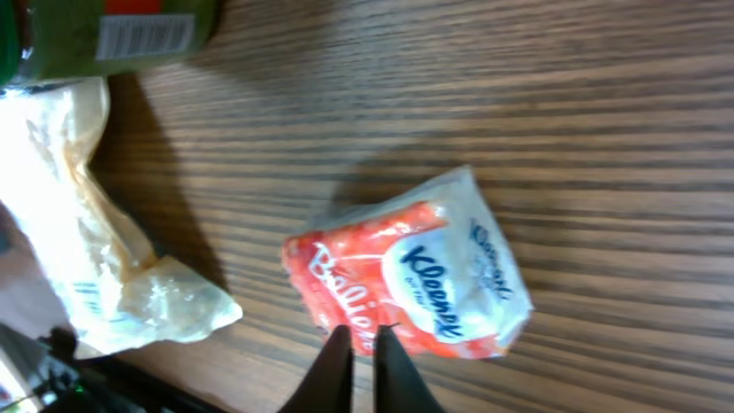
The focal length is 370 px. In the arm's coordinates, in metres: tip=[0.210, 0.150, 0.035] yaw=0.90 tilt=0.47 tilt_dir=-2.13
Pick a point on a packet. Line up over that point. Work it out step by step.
Packet: pixel (404, 263)
Where the gripper would land: (386, 305)
Error right in the picture ≈ 0.003 m
Error up in the picture ≈ 0.017 m
Picture right, in the arm's axes = (cos(yaw), sin(yaw)) = (cos(0.90), sin(0.90)) = (0.622, 0.783)
Picture up, in the arm's axes = (-sin(yaw), cos(yaw)) = (-0.783, 0.622)
Move = error right × picture right + error up × picture up = 0.003 × (0.622, 0.783) + 0.017 × (-0.783, 0.622) = (-0.011, 0.013) m
New position = tip + move = (0.210, 0.150) + (-0.011, 0.013) = (0.199, 0.163) m
Length of the move = √((-0.011)² + 0.013²) = 0.017 m
Lined up already (within 0.02 m)? 0.017 < 0.02, so yes
